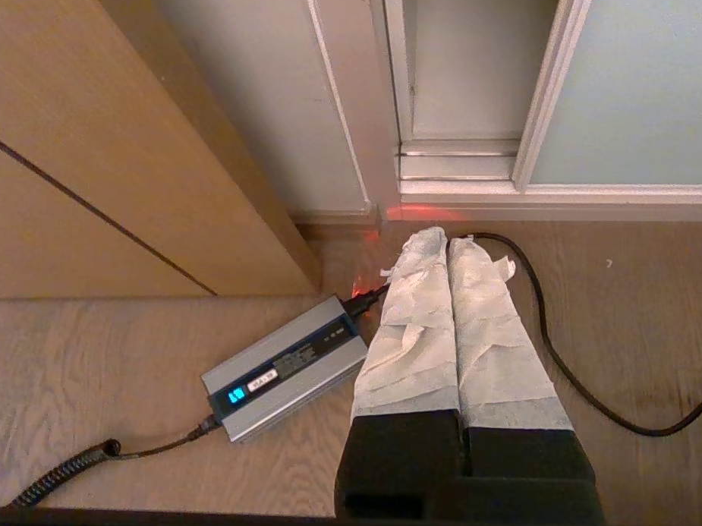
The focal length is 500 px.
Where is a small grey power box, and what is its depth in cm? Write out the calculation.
Location: (311, 354)
Opposite edges: (214, 413), (356, 326)
Apparent span = √((356 - 214)² + (413 - 326)²) = 167 px
Physical span ≈ 22.1 cm
Depth = focal length × physical span / apparent span = 500 × 22.1 / 167 = 66.2 cm
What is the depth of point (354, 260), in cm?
77.7
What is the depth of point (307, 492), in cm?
66.6
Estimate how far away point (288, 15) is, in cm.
40.9
